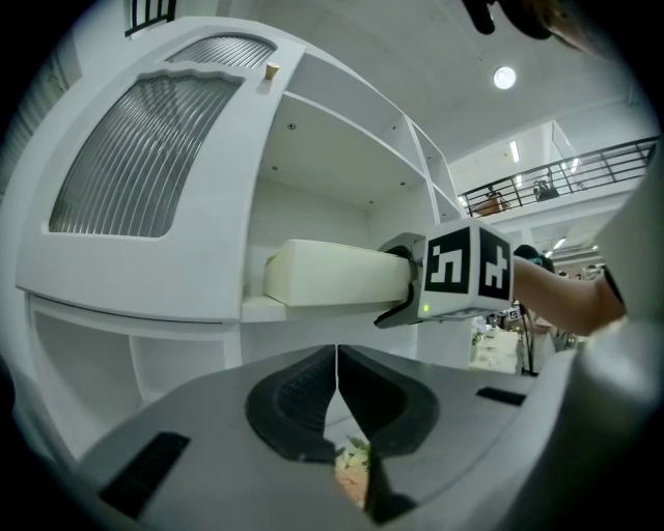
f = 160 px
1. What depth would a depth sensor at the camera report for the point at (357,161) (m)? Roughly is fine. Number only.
0.32
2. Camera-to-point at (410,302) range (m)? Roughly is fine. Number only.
0.19
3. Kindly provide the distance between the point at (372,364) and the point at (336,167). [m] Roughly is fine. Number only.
0.40
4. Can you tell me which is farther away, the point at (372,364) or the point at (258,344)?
point at (258,344)
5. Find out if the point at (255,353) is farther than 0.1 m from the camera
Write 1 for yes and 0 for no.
1
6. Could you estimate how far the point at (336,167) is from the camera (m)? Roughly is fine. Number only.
0.34
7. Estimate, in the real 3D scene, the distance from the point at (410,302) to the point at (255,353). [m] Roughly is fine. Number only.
0.35
